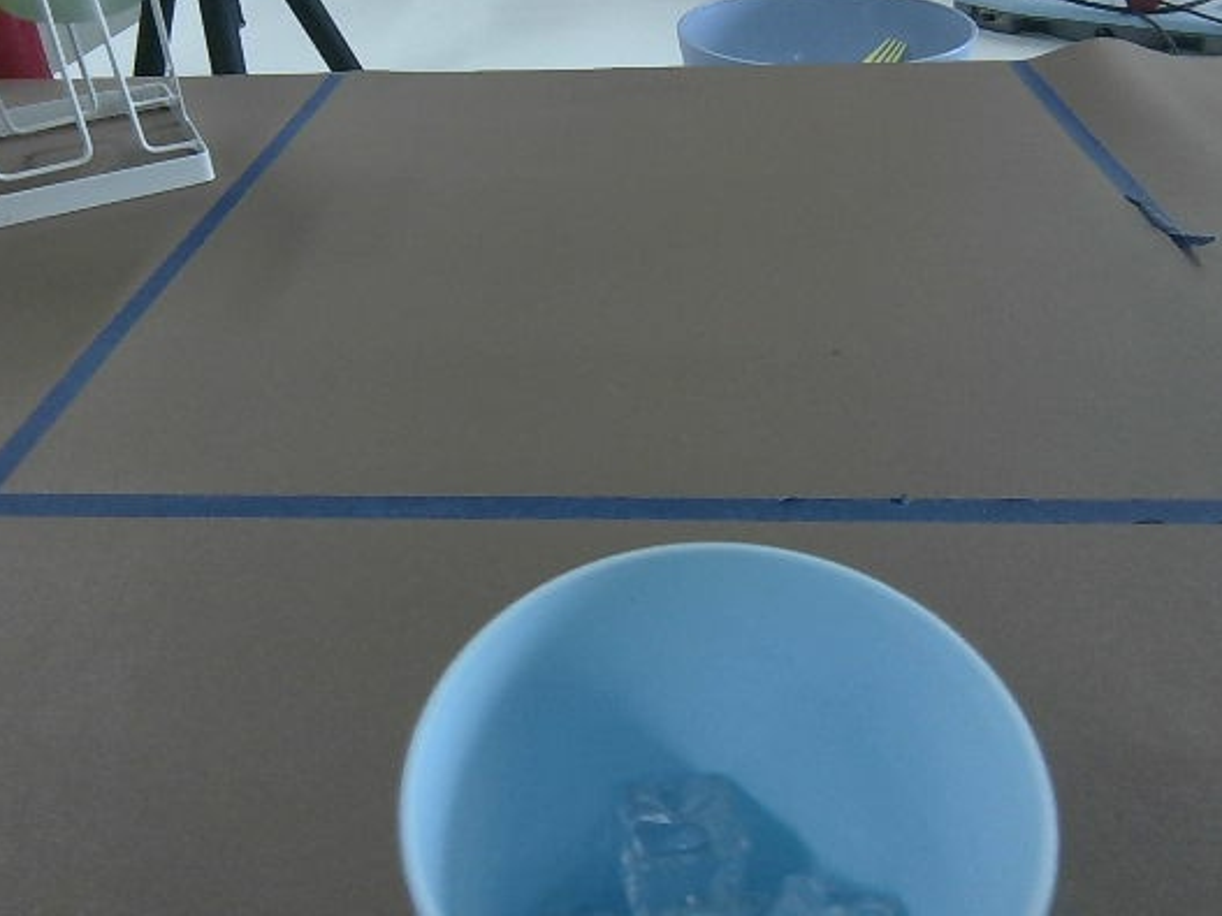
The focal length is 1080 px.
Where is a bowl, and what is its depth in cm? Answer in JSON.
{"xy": [784, 24], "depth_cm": 79.7}
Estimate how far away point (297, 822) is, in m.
0.222
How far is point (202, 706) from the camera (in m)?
0.248
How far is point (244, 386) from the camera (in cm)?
36.1
